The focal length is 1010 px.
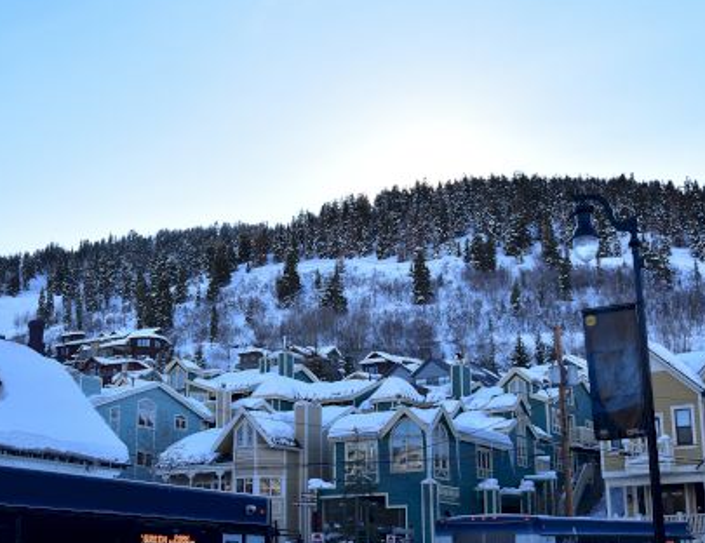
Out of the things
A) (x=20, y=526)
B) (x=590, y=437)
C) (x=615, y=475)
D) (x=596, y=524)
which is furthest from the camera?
(x=590, y=437)

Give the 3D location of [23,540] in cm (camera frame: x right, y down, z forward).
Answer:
(-331, 271, 994)

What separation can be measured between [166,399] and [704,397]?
3769 centimetres

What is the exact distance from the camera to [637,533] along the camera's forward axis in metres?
26.2

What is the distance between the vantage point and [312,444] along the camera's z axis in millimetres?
62575

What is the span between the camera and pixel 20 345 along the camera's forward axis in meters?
40.3

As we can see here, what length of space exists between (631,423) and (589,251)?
8.73 ft

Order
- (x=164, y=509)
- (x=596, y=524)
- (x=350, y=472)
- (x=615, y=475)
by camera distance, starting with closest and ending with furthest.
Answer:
(x=164, y=509), (x=596, y=524), (x=615, y=475), (x=350, y=472)

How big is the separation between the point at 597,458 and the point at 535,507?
6.39 meters

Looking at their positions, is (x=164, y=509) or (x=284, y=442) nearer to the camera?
(x=164, y=509)

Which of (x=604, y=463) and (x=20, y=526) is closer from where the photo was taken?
(x=20, y=526)

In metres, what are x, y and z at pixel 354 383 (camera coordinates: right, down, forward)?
(0.13, 8.77, 78.61)

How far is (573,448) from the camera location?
6798 centimetres

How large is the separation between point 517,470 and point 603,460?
56.4 feet

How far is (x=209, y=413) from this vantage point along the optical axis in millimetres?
75358

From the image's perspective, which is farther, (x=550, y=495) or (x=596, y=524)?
(x=550, y=495)

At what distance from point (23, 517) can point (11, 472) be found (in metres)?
0.48

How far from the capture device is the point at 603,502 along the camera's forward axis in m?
64.0

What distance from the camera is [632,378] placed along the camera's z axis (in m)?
15.3

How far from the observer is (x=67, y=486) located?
34.5ft

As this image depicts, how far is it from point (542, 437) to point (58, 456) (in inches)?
1659

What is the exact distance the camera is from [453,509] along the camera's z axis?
58752 millimetres

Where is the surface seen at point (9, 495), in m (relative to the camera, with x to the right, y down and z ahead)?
(-3.42, 2.23, 9.85)
